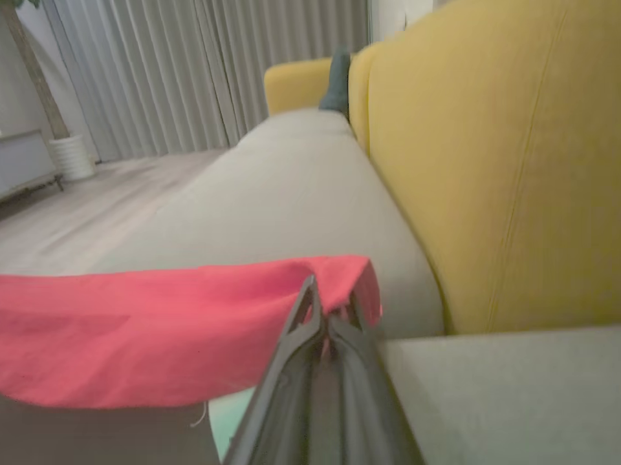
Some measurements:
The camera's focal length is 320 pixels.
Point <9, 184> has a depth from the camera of 224 centimetres.
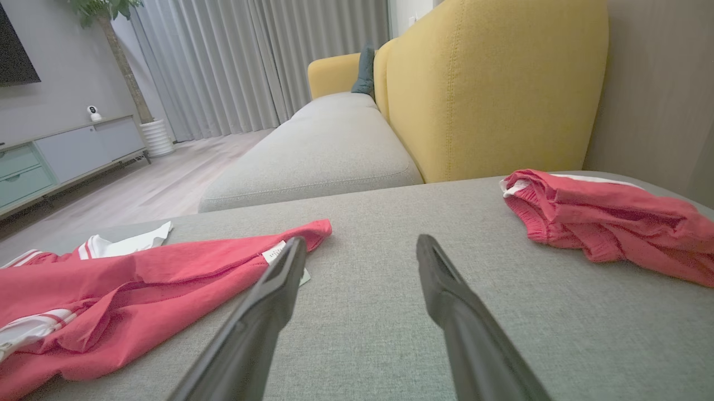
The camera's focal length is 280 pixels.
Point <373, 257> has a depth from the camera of 27 centimetres.
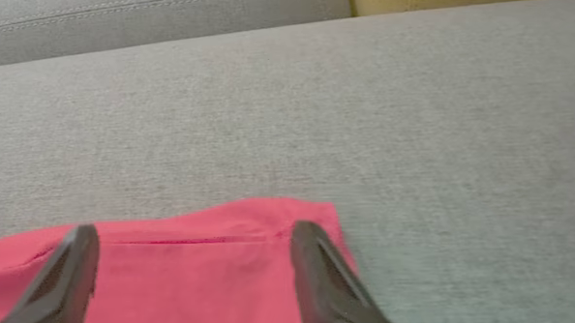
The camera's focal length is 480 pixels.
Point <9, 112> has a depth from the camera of 25 centimetres.
